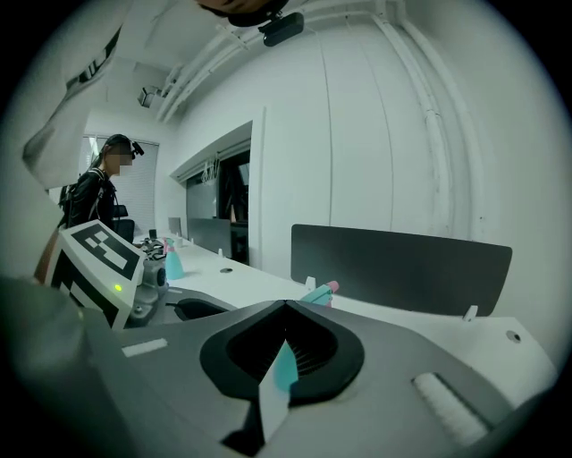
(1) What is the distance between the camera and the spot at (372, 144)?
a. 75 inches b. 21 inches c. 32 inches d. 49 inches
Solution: b
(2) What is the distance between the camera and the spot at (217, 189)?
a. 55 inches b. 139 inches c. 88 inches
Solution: a
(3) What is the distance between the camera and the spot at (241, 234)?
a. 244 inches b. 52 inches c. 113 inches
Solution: b
